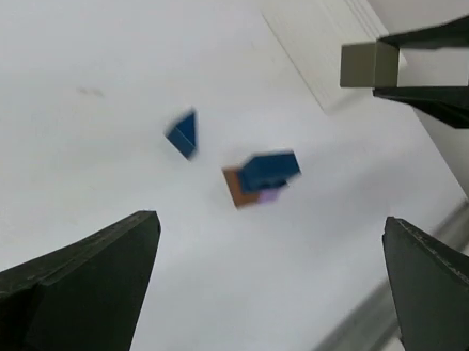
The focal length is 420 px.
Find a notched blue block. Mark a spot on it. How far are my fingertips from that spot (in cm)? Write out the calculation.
Where the fingertips would meet: pixel (268, 223), depth: about 14.9 cm
Notched blue block: pixel (265, 172), depth: about 47.1 cm
Forward = object depth - fingertip depth = 47.1 - 14.9 = 32.2 cm
Right of the fingertips: about -1.6 cm
Down from the fingertips: about -2.2 cm
Straight-line distance = sqrt(forward^2 + right^2 + down^2) = sqrt(32.2^2 + (-1.6)^2 + (-2.2)^2) = 32.3 cm
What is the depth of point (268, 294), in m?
0.49
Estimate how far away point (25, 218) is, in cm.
38.3
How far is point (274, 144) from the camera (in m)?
0.58
